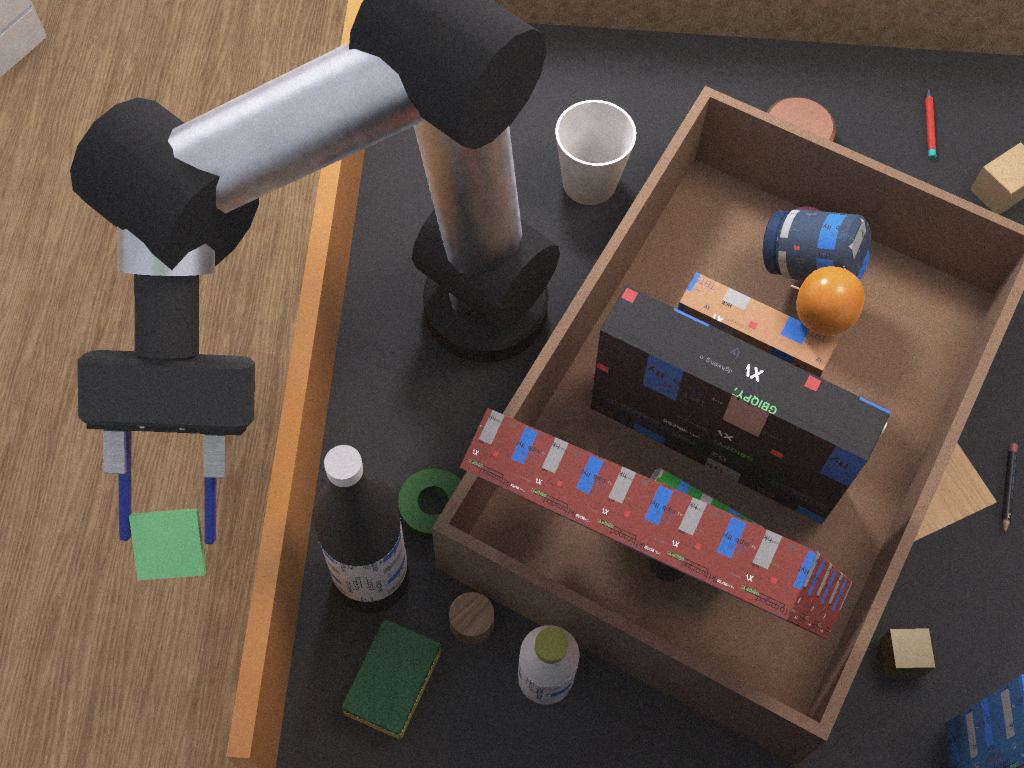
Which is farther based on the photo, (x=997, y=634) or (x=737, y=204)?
(x=737, y=204)

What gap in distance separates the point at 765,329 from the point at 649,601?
305mm

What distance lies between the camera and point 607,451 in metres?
1.373

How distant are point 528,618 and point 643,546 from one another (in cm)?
30.2

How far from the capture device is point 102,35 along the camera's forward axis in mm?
2711

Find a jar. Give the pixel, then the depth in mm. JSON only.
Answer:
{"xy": [815, 243], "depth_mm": 1359}

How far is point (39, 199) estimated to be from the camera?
8.294 feet

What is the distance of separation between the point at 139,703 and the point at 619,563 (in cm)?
111.3

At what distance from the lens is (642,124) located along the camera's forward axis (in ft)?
5.144

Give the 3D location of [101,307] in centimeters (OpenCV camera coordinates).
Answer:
(-77.0, -14.4, 242.4)

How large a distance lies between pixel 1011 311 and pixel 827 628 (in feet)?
1.379

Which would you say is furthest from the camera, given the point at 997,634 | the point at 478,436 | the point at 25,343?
the point at 25,343

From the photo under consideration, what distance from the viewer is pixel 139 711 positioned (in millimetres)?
2096

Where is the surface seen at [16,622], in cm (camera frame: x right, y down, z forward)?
(-82.7, 39.8, 215.7)

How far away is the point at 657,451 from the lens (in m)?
1.374

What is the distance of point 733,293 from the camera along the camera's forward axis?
135.8 centimetres

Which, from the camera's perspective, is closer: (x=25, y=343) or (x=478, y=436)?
(x=478, y=436)

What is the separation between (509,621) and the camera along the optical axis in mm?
1293

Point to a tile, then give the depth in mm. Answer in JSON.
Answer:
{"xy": [167, 544], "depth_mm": 1141}
